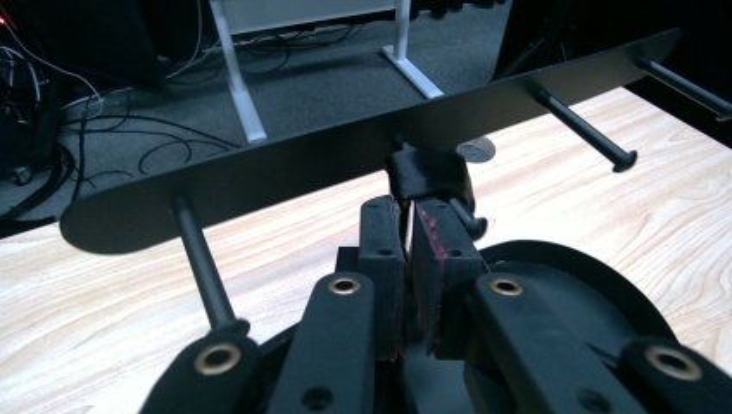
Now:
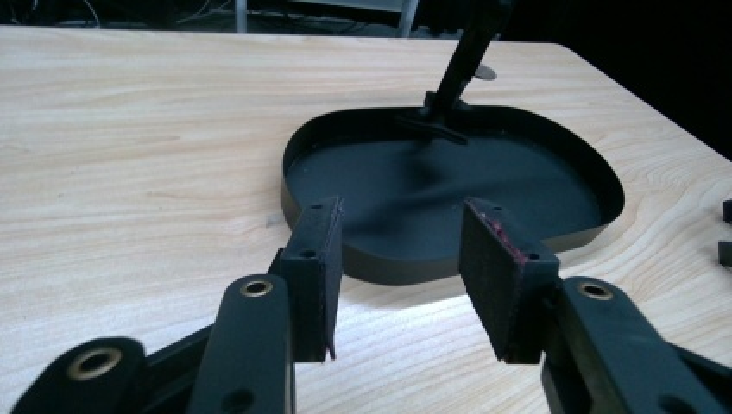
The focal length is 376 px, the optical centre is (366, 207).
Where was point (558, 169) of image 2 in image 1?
[591, 312]
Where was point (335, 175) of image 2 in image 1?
out of view
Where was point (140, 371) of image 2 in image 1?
on the gripper
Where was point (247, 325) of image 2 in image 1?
on the gripper
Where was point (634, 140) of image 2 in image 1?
[694, 211]
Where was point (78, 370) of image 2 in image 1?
on the gripper
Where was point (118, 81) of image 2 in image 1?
[26, 323]
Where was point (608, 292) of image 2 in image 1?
on the gripper
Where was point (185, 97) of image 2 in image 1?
[105, 325]
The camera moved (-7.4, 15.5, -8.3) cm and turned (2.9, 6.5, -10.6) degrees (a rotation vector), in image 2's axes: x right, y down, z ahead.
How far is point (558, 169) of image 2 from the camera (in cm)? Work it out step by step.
Match in image 1: (591, 312)
Lens distortion: small
Without the rotation = (591, 312) rotated by (-2.9, -6.5, 10.6) degrees = (517, 361)
Parallax in y = 361 - 169 = 192 px
Pixels from centre = 361 - 207 = 154 px
Depth = (focal length * move down - pixels from centre * move ahead) / parallax = (376 * 15.5 - 154 * (-8.3)) / 192 = (5828 - (-1278.2)) / 192 = 7106.2 / 192 = 37.0 cm
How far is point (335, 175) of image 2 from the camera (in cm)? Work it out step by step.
Match in image 1: out of view, so can't triangulate
Estimated depth ~ 29.5 cm
